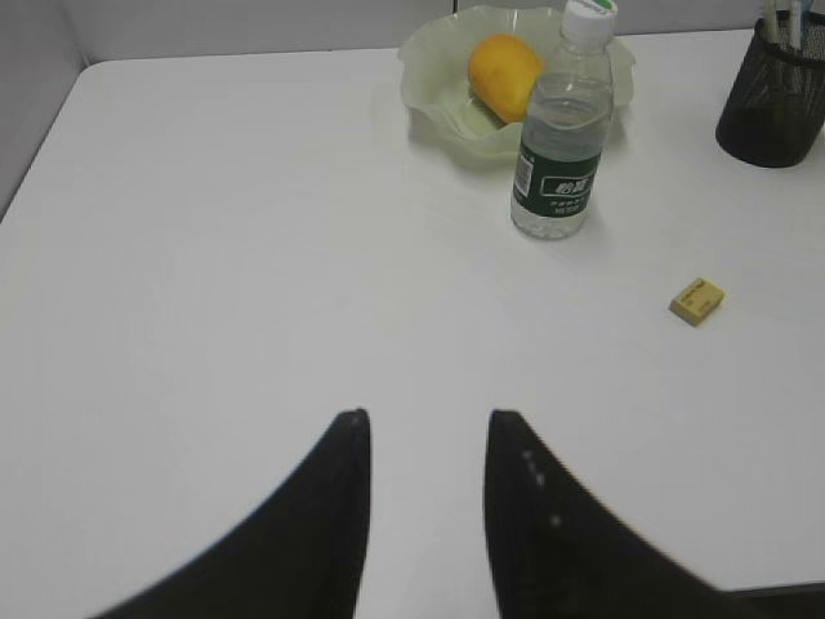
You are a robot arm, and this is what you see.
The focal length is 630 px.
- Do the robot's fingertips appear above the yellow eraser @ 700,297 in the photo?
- No.
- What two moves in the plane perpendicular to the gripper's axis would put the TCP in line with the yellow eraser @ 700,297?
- Right 19.3cm / down 8.8cm.
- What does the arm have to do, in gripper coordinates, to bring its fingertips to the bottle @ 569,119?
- Right 9.8cm / up 2.9cm / forward 33.0cm.
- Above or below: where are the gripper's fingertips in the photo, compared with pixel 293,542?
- Above.
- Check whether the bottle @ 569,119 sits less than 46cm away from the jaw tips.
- Yes.
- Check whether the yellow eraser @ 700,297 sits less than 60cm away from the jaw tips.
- Yes.
